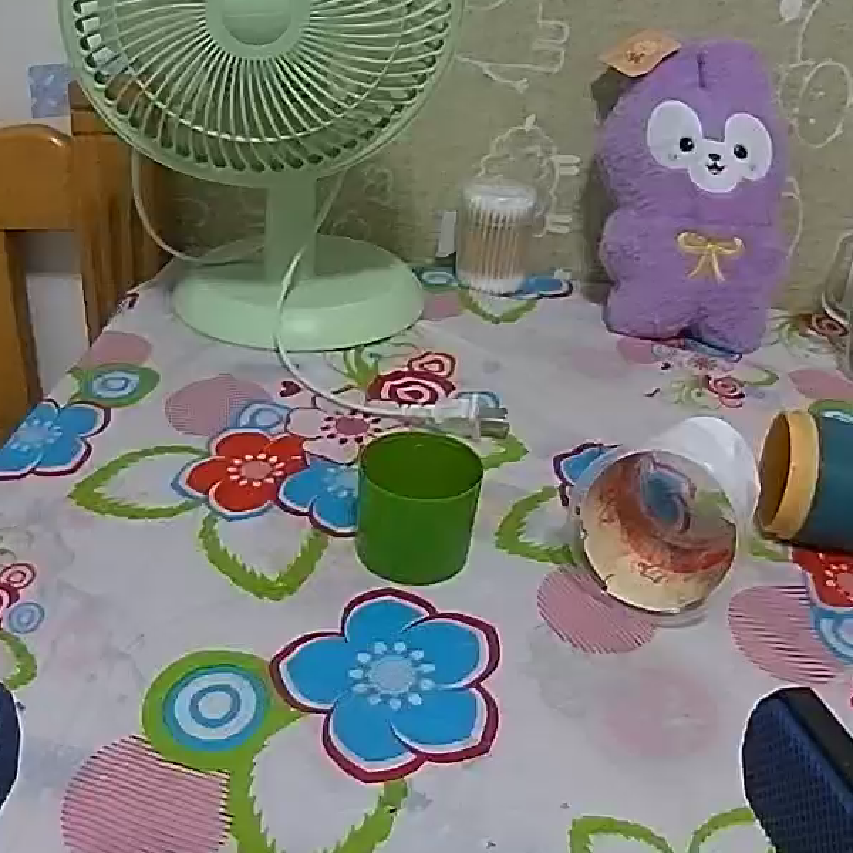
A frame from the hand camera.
In an unaltered print of this photo, which half, left or right, should you tell a friend to check for the purple plush?
right
From the viewpoint of someone looking back toward the camera, is the purple plush right of the cotton swab jar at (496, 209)?
no
If the green cup were tagged 'large' and the purple plush tagged 'small', would the tags be wrong?
yes
If a slot were cut just big enough for the purple plush to pass through lying flat, could the green cup also pass through it?
yes
